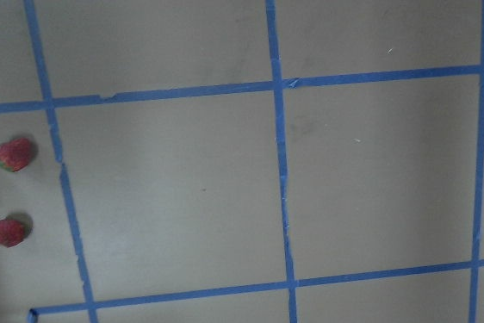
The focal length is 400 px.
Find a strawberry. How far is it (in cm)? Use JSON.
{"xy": [13, 154], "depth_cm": 40.4}
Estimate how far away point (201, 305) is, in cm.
49.0
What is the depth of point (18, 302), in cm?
46.9
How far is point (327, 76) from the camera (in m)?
0.436
